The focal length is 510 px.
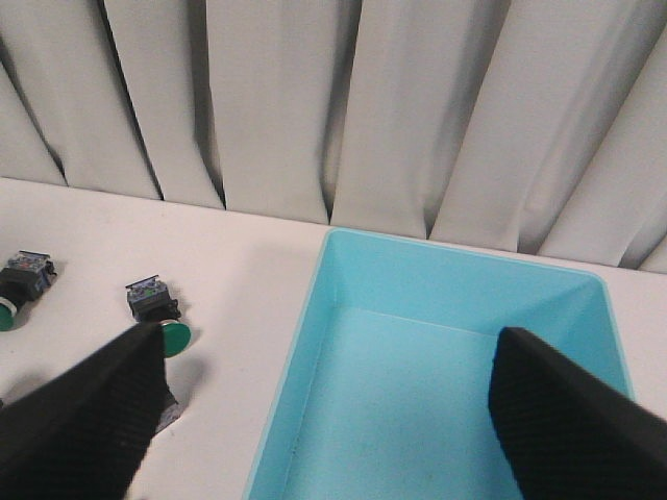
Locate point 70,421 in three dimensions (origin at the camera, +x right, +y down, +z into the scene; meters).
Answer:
(-0.038, 0.027, 0.076)

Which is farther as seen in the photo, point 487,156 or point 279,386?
point 487,156

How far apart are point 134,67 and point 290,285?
0.26 meters

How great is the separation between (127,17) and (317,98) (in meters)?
0.17

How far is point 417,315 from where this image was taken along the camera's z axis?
50.8 centimetres

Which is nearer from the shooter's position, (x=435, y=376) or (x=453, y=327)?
(x=435, y=376)

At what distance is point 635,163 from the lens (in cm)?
46.9

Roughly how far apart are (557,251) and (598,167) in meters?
0.13

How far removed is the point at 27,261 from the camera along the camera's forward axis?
511mm

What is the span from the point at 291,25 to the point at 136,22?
132 millimetres

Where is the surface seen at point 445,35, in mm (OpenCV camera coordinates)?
(95, -167, 426)

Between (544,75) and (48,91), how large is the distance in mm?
475

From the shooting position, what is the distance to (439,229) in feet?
1.93

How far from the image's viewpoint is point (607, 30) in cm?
39.5

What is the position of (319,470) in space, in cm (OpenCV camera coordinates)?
(-0.9, 18.3, 40.7)

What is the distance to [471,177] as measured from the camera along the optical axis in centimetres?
51.7

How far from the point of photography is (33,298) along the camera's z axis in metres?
0.51

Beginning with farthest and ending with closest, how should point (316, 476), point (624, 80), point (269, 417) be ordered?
point (624, 80), point (316, 476), point (269, 417)

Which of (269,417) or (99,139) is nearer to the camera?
(269,417)

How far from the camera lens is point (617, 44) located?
0.42m

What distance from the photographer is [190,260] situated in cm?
56.4

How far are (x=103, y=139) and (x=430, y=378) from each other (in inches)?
16.60

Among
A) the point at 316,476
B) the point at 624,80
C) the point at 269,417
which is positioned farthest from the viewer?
the point at 624,80
